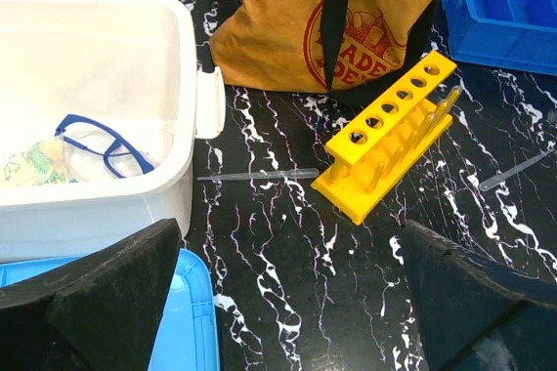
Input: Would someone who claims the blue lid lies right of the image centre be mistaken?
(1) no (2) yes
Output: 2
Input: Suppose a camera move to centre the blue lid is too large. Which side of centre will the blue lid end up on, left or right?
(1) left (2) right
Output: 2
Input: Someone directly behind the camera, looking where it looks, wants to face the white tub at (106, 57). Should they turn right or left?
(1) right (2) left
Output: 2
